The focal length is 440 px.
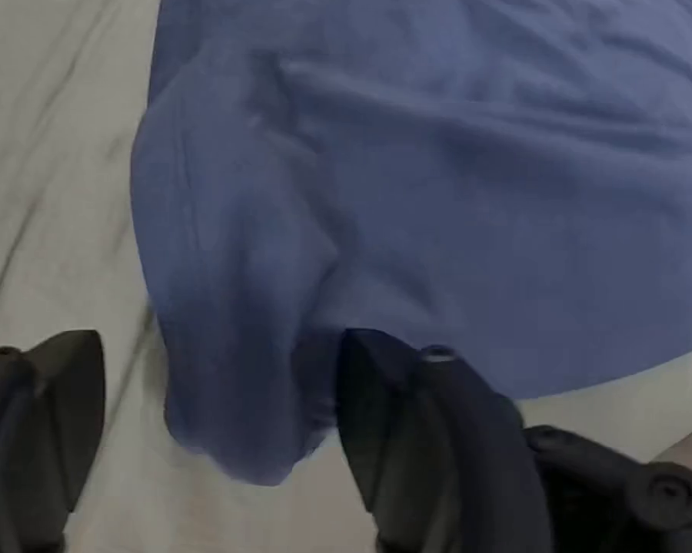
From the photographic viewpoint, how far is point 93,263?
0.436 ft

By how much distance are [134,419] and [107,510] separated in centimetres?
3.4

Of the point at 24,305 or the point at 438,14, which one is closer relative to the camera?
the point at 24,305

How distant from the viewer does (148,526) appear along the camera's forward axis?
12.4 centimetres

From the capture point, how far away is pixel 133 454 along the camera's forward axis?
0.415ft

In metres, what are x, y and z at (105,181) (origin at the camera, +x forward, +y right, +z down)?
(0.139, -0.087, -0.032)

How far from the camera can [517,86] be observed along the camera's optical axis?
19.8 cm

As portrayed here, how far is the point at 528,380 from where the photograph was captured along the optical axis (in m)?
0.19

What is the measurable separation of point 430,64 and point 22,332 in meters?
0.20

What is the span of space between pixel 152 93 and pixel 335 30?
0.288 ft

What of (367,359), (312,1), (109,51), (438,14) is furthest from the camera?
(438,14)

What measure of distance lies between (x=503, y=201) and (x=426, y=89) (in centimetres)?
6.0

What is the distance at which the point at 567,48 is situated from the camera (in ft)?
0.71

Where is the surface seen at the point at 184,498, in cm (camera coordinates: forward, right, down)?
(13.0, -4.6, 7.6)

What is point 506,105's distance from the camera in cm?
19.6

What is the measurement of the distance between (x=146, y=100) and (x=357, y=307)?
0.12m

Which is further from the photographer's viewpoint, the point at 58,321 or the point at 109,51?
the point at 109,51

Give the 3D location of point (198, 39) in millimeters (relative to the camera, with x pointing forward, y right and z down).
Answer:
(161, -61, -102)

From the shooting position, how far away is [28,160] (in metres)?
0.13

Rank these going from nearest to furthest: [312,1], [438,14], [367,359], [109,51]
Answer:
[367,359]
[109,51]
[312,1]
[438,14]

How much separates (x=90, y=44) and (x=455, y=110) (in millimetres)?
169

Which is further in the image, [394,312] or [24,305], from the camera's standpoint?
[394,312]

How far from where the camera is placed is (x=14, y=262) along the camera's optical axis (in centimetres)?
12.4
